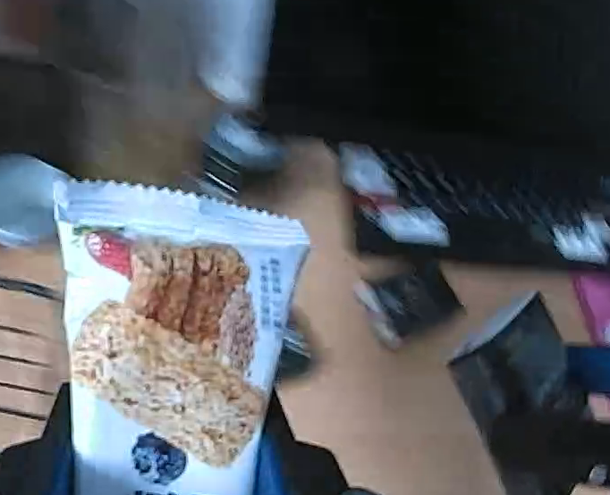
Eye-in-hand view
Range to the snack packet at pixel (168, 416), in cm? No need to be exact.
Somewhere near 9 centimeters.
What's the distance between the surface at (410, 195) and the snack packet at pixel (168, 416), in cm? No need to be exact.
Roughly 33 centimeters in a straight line.
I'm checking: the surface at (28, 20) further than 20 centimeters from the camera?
yes
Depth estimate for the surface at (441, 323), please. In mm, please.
About 360 millimeters.
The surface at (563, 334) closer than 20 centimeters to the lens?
no
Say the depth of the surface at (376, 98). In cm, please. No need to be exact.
28 centimeters from the camera.
